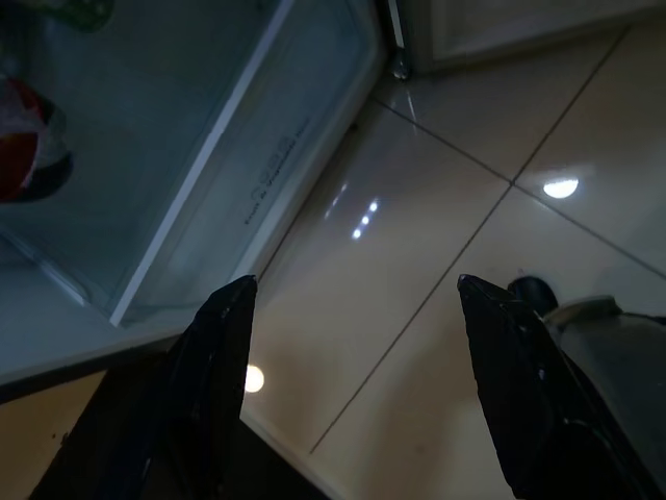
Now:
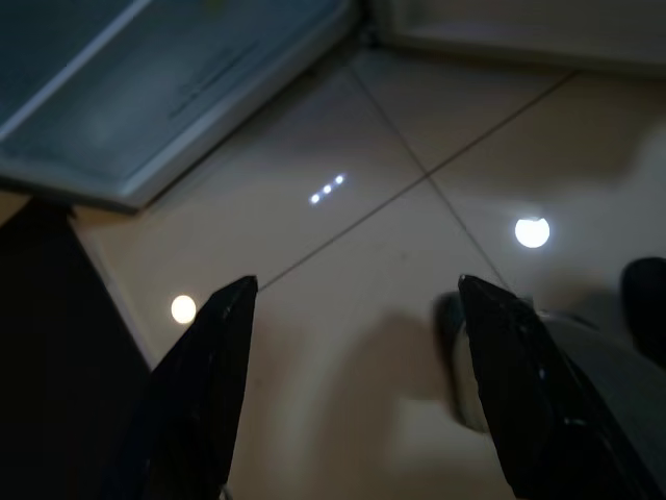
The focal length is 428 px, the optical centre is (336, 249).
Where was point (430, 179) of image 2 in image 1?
[516, 185]
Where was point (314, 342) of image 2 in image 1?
[460, 387]
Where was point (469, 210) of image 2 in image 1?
[568, 202]
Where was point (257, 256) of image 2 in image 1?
[368, 323]
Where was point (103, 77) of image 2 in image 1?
[194, 217]
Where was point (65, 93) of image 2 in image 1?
[166, 248]
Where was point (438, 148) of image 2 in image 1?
[511, 152]
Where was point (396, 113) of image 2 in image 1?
[455, 133]
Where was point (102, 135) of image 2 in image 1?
[195, 269]
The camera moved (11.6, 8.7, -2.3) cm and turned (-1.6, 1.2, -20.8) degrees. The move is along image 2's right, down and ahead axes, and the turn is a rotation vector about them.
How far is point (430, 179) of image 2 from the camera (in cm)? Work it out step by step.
Match in image 1: (516, 185)
Lens distortion: small
Without the rotation = (516, 185) rotated by (1.6, -1.2, 20.8) degrees = (519, 240)
Disparity in x = 519 − 430 = 89 px
Pixels from centre = 519 − 336 = 183 px
Depth = (focal length × move right − pixels from centre × move ahead) ÷ disparity = (428 × 11.6 − 183 × (-2.3)) ÷ 89 = (4964.8 − (-420.9)) ÷ 89 = 5385.7 ÷ 89 = 60.5 cm
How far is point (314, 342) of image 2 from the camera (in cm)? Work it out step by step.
Match in image 1: (460, 387)
Lens distortion: small
Without the rotation = (460, 387) rotated by (1.6, -1.2, 20.8) degrees = (395, 406)
Disparity in x = 395 − 314 = 81 px
Pixels from centre = 395 − 336 = 59 px
Depth = (focal length × move right − pixels from centre × move ahead) ÷ disparity = (428 × 11.6 − 59 × (-2.3)) ÷ 81 = (4964.8 − (-135.7)) ÷ 81 = 5100.5 ÷ 81 = 63.0 cm
